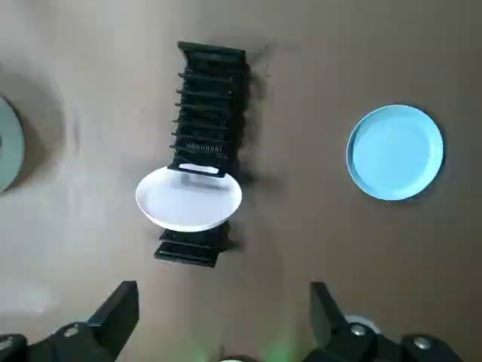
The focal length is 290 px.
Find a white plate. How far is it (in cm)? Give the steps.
Position in the image: (181, 201)
Opposite edges: (136, 194), (237, 206)
Span in pixels = sqrt((237 - 136)^2 + (206 - 194)^2) = 102 px
Physical span ≈ 17.6 cm
Depth = focal length * physical span / span in pixels = 290 * 17.6 / 102 = 50.0 cm
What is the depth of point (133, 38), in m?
0.58
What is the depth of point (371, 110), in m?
0.57
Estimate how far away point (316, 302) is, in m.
0.13
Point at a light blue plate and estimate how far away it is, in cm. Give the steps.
Position in the image: (395, 145)
Opposite edges: (346, 152), (443, 152)
Span in pixels = 443 - 346 = 97 px
Physical span ≈ 18.3 cm
Depth = focal length * physical span / span in pixels = 290 * 18.3 / 97 = 54.7 cm
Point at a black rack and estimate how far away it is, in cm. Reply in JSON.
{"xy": [209, 122], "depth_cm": 55.9}
